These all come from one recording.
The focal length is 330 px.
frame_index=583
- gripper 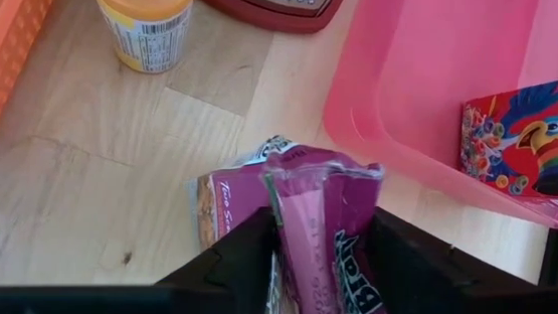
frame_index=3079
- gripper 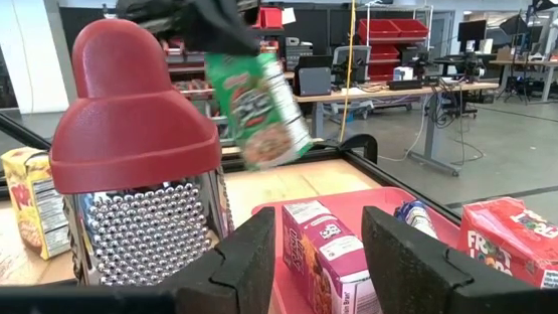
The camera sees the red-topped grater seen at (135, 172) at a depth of 14.5 cm.
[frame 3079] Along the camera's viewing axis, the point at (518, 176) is 262.3 cm out.
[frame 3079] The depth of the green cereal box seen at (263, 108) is 33.5 cm.
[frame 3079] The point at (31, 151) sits 40.2 cm from the camera.
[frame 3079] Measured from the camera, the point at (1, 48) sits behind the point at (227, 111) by 393.1 cm.
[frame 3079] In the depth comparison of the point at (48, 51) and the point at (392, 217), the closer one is the point at (392, 217).
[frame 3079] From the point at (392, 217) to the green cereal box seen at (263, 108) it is 25.6 cm.
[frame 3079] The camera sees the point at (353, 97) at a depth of 221.5 cm.
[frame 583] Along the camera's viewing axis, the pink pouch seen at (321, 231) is 8.2 cm out.
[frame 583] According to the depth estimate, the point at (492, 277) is 5.9 cm from the camera.
